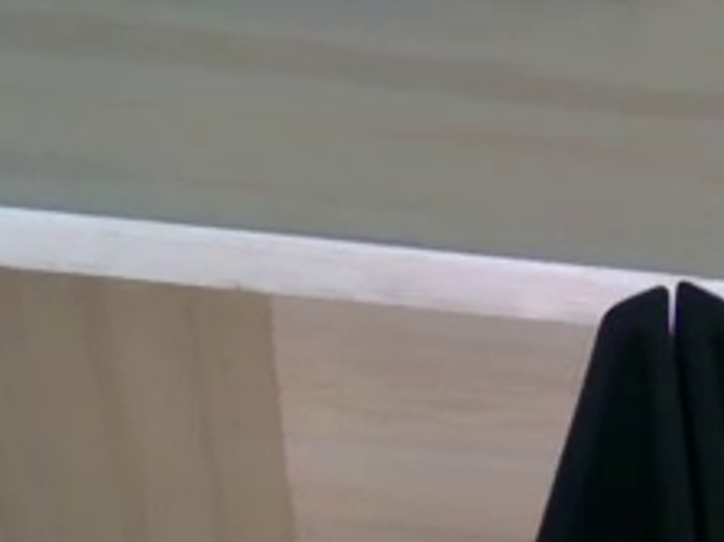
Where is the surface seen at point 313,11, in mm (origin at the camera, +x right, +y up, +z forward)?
(-18, 96, 426)

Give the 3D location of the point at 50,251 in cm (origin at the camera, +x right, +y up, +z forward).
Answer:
(-8.1, 0.3, 30.7)

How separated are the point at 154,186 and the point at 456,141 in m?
0.089

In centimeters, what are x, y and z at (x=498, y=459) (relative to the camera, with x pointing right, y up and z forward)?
(11.1, -16.4, 91.4)

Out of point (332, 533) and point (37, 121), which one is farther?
point (332, 533)

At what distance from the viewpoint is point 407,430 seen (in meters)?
0.910

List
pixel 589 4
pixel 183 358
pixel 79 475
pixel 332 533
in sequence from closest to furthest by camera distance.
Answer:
1. pixel 589 4
2. pixel 79 475
3. pixel 183 358
4. pixel 332 533

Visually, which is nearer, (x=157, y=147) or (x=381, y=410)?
(x=157, y=147)

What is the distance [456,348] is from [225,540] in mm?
224

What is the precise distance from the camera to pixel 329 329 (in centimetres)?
86.3

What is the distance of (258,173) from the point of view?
0.321 meters

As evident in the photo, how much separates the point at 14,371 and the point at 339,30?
206 mm

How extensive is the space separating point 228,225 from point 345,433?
0.641 meters

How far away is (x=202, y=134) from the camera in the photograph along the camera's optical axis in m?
0.342

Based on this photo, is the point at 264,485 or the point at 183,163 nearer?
the point at 183,163

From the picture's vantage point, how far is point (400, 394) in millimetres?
889

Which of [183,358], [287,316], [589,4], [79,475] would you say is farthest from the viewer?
[287,316]

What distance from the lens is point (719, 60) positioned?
39.5 centimetres

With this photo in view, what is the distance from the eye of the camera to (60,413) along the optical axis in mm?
535

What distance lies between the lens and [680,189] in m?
0.312

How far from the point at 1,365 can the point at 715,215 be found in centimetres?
31.3

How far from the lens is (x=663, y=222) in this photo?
0.974 ft

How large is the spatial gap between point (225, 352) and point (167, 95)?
1.368ft
